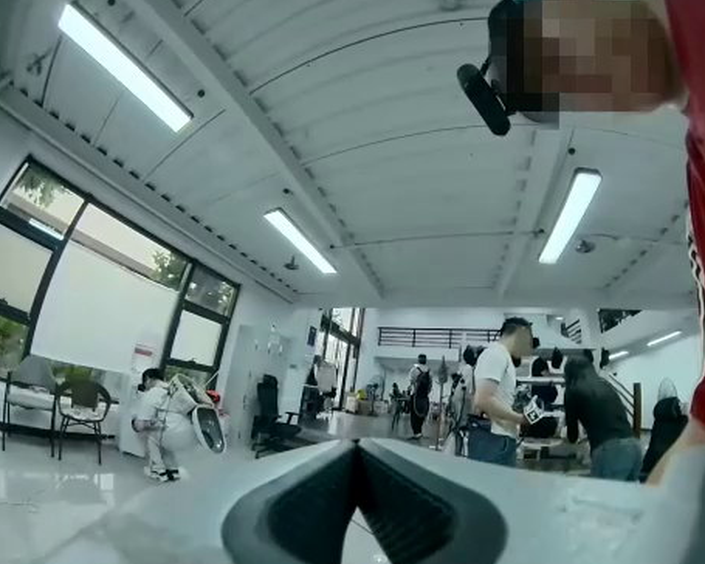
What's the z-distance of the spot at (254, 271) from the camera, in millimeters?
The depth is 3639 millimeters.

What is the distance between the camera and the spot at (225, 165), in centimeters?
193.9 centimeters or so.

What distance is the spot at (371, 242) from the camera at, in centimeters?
That's 275.4 centimeters.

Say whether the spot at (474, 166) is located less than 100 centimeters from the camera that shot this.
No.

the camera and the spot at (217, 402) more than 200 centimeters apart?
Yes.

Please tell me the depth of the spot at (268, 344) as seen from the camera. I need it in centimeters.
Roughly 333.0 centimeters from the viewpoint.

